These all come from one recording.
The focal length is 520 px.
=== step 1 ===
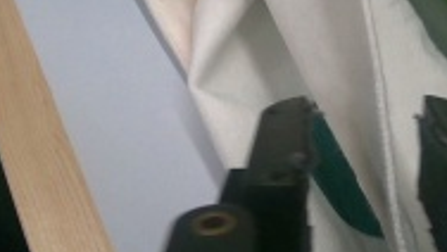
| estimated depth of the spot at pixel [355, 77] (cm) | 11 |
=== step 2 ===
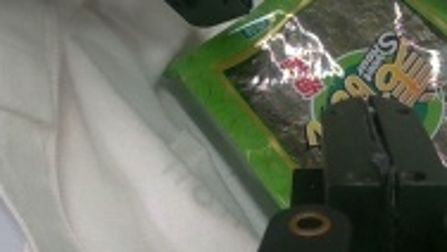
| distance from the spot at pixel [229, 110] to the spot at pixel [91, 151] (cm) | 5 |
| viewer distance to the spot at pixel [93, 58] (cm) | 20 |
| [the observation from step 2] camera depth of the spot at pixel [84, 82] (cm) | 20 |
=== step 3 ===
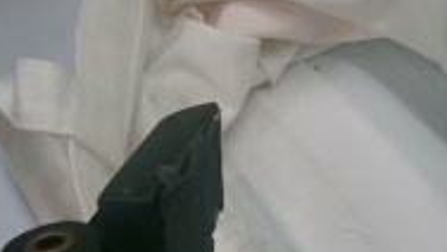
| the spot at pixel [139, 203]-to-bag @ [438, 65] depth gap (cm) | 16 |
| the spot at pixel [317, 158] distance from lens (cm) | 25 |
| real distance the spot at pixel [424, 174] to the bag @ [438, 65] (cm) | 5 |
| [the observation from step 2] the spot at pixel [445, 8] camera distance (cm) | 20 |
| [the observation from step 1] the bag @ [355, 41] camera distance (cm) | 10 |
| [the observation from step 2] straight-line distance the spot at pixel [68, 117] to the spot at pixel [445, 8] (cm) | 15 |
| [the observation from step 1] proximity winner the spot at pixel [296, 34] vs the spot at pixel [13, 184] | spot at pixel [296, 34] |
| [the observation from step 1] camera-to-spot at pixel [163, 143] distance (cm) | 18 |
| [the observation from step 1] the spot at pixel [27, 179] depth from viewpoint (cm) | 20 |
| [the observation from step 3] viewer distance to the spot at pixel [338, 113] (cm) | 26 |
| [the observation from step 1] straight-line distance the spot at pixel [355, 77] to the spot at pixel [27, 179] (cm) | 13 |
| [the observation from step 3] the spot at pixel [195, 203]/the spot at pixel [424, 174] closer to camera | spot at pixel [195, 203] |
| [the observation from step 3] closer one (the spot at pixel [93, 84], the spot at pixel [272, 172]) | spot at pixel [93, 84] |
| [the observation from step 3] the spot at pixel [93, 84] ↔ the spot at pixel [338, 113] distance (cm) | 12 |
